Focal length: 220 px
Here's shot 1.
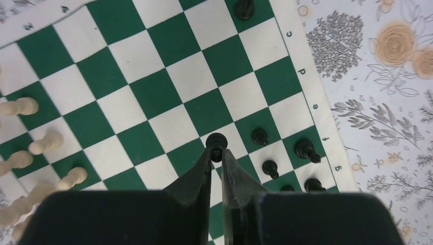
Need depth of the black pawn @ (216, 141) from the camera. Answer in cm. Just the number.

15.6

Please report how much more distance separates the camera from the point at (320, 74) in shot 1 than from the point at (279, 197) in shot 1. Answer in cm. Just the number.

18.2

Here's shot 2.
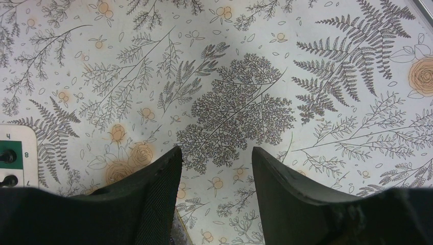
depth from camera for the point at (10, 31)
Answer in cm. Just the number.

26.8

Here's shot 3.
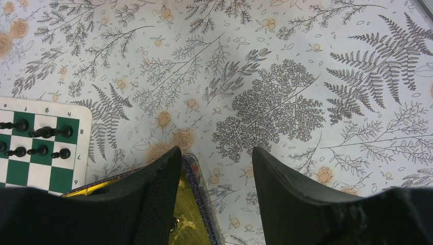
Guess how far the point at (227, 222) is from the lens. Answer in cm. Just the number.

29.1

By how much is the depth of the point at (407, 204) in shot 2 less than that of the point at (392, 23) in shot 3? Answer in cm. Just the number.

23.3

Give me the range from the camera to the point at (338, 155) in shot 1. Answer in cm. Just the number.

23.2

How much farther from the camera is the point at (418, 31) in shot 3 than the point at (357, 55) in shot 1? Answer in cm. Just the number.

4.9

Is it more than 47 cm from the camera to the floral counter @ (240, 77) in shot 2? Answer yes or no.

no

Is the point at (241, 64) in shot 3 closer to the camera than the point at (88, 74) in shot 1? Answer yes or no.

no

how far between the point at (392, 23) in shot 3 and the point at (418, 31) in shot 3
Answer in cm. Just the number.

2.9

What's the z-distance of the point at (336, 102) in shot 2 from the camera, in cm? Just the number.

24.2

